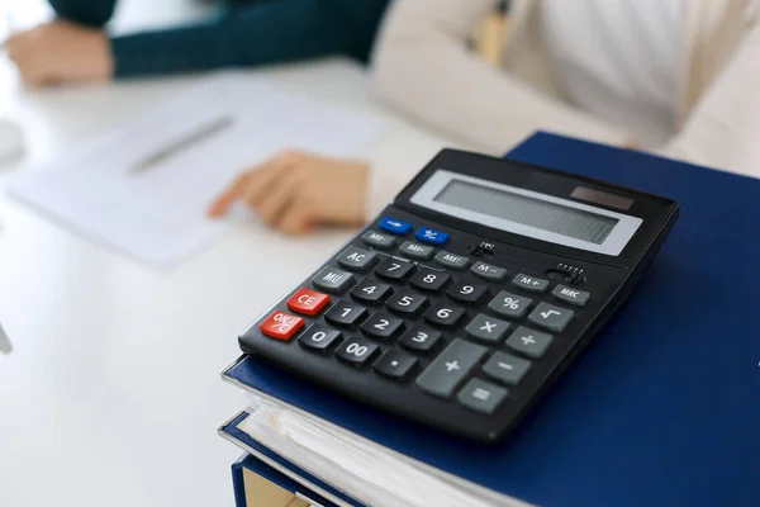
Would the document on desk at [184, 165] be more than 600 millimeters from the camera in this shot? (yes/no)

yes

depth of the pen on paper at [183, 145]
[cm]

The camera is 118.2 centimeters from the pen on paper at [183, 145].

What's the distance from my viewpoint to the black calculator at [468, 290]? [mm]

The black calculator at [468, 290] sits about 744 millimeters away.

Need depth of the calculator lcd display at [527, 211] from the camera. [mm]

Estimated at 807 millimeters.

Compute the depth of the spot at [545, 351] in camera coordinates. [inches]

Roughly 27.7 inches.

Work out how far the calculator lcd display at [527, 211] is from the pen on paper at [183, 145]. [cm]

Estimated: 47.1 centimeters.

